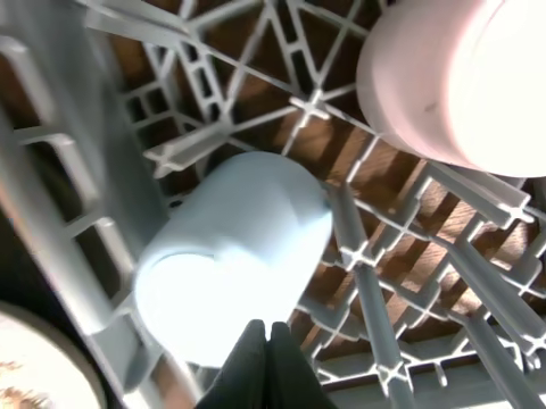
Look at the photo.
When the pink cup at (496,78) and the blue cup at (234,261) are compared by distance to the camera, the closer is the pink cup.
Measured in 3D, the distance from the spot at pixel (69,285) to the blue cup at (234,261) is seven centimetres.
Along the camera's viewing axis, the spot at pixel (286,72) is nineteen centimetres out.
The distance from the camera to the spot at pixel (47,327) is twenty-seven centimetres.
